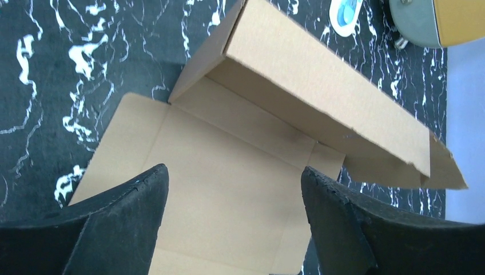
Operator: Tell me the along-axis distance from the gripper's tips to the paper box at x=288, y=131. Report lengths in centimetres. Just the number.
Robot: 19.8
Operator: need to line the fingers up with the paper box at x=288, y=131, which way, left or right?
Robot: right
